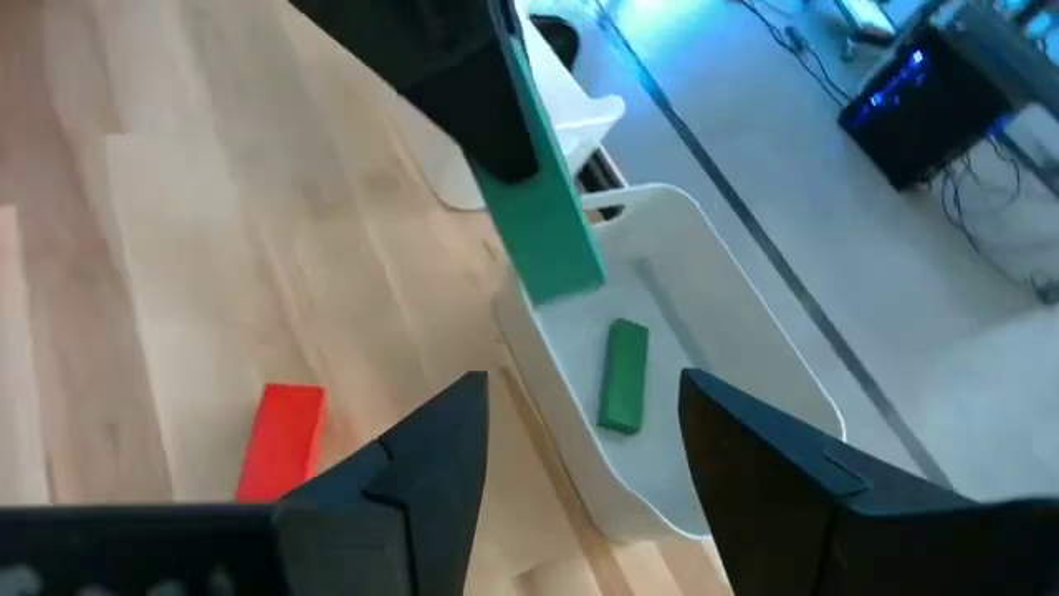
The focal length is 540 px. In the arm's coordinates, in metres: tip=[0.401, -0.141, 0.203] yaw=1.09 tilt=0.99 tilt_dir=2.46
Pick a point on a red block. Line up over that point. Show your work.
Red block: at (285, 439)
Spot straight below the gripper: (440, 557)
Offset right in the image: about -0.083 m
Offset up in the image: about 0.042 m
Image right, in the arm's axes = (cos(yaw), sin(yaw)) = (cos(1.09), sin(1.09)) = (0.462, 0.887)
Image up, in the arm's axes = (-sin(yaw), cos(yaw)) = (-0.887, 0.462)
Move = offset right * image right + offset up * image up = -0.083 * (0.462, 0.887) + 0.042 * (-0.887, 0.462) = (-0.076, -0.054) m
Goal = tip + move = (0.401, -0.141) + (-0.076, -0.054) = (0.325, -0.195) m
Distance to move = sqrt((-0.076)^2 + (-0.054)^2) = 0.093 m
Lined up to begin with (within 0.02 m)? 0.093 >= 0.02, so no
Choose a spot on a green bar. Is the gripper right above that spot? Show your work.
Green bar: at (622, 376)
Spot straight below the gripper: (440, 557)
Offset right in the image: about 0.104 m
Offset up in the image: about 0.110 m
Image right, in the arm's axes = (cos(yaw), sin(yaw)) = (cos(1.09), sin(1.09)) = (0.462, 0.887)
Image up, in the arm's axes = (-sin(yaw), cos(yaw)) = (-0.887, 0.462)
Move = offset right * image right + offset up * image up = 0.104 * (0.462, 0.887) + 0.110 * (-0.887, 0.462) = (-0.050, 0.143) m
Goal = tip + move = (0.401, -0.141) + (-0.050, 0.143) = (0.351, 0.002) m
Distance to move = sqrt((-0.050)^2 + 0.143^2) = 0.151 m
Lined up (within 0.02 m)? 0.151 >= 0.02, so no
